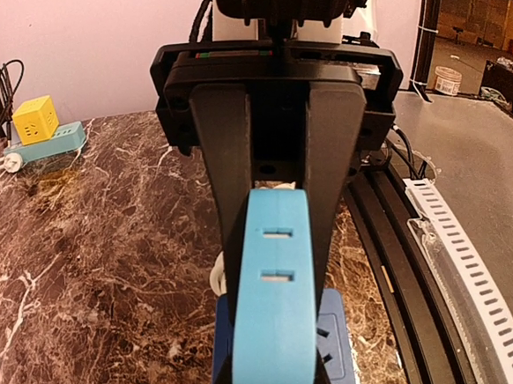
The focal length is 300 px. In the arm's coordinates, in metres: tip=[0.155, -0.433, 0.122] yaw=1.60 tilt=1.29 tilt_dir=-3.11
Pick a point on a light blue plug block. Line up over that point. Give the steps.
Light blue plug block: at (275, 355)
Going straight down, the gripper lands at: (256, 364)
Offset right in the image ≈ 0.004 m
Offset up in the image ≈ -0.013 m (as if seen from straight overhead; perspective puts the point's pixel above the landing spot)
Image right, in the arm's axes = (cos(yaw), sin(yaw)) = (cos(1.60), sin(1.60)) = (-0.029, 1.000)
Image up, in the arm's axes = (-sin(yaw), cos(yaw)) = (-1.000, -0.029)
Move = offset right * image right + offset up * image up = 0.004 * (-0.029, 1.000) + (-0.013) * (-1.000, -0.029) = (0.013, 0.004) m
Goal = tip + move = (0.155, -0.433) + (0.013, 0.004) = (0.168, -0.429) m
Length of the move = sqrt(0.013^2 + 0.004^2) = 0.014 m
Lined up already (within 0.02 m)? 0.014 < 0.02, so yes
